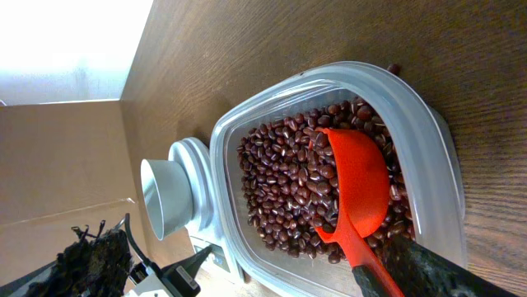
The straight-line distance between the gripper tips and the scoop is two inches.
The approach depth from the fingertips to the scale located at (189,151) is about eleven inches.
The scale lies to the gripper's left.
